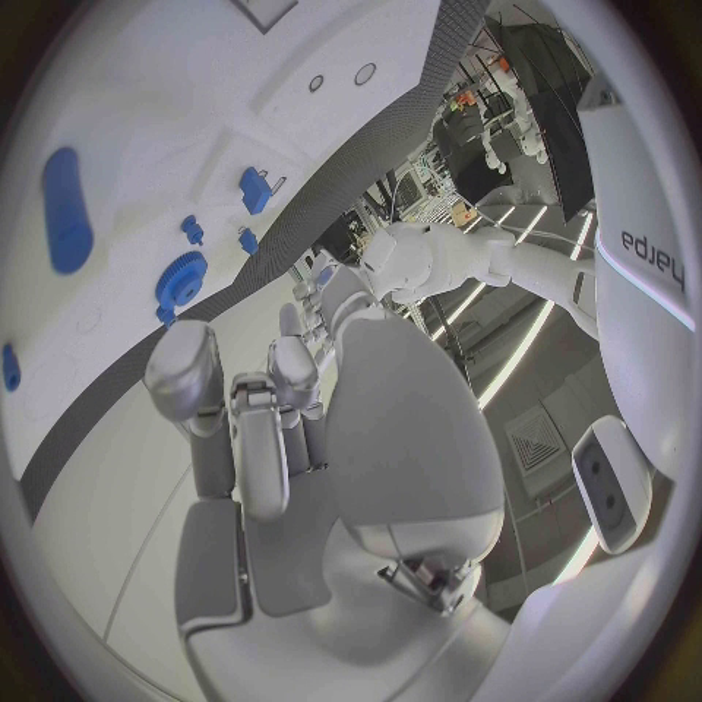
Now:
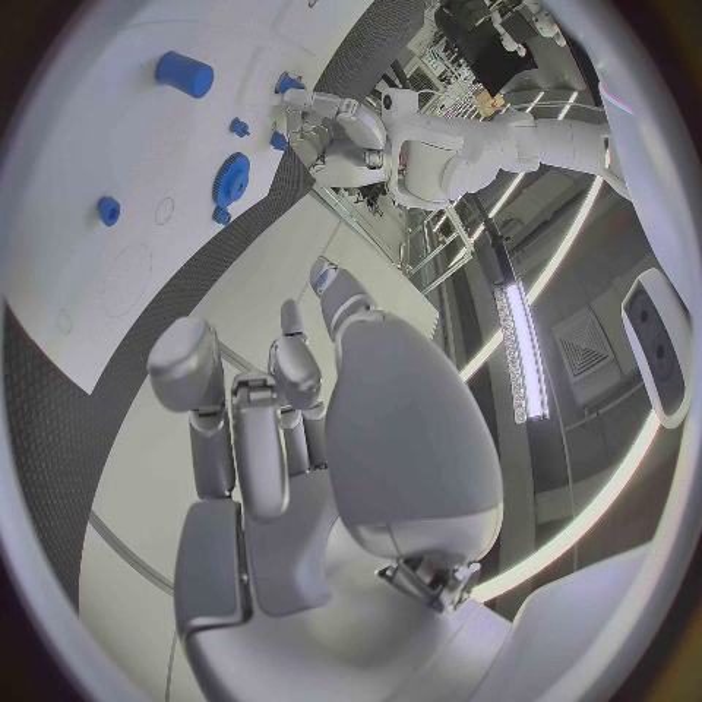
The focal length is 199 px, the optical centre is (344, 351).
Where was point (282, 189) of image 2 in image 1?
[250, 276]
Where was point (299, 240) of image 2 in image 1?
[263, 314]
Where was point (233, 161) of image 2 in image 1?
[185, 262]
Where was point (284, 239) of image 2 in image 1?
[249, 309]
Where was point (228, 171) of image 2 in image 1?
[178, 273]
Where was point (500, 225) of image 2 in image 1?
[459, 327]
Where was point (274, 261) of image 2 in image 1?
[234, 329]
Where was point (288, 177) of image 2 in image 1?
[258, 266]
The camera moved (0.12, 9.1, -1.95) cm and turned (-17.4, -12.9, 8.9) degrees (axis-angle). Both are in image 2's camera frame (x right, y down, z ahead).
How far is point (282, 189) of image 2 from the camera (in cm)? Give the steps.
In image 1: (250, 276)
Lens distortion: too large to triangulate
Estimated depth ~ 43.2 cm
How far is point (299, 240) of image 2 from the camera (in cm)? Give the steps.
In image 1: (263, 314)
Lens distortion: too large to triangulate
Estimated depth ~ 121.4 cm
